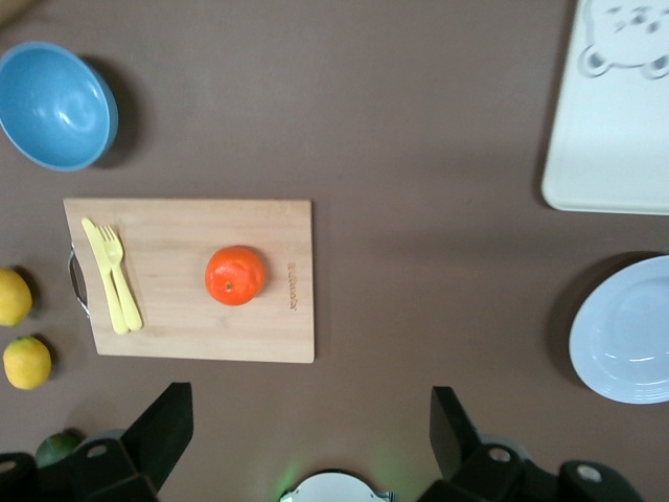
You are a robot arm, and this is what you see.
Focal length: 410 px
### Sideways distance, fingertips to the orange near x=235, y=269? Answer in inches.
Roughly 4.5 inches left for the orange near x=235, y=269.

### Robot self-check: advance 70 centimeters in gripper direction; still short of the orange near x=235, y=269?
No.

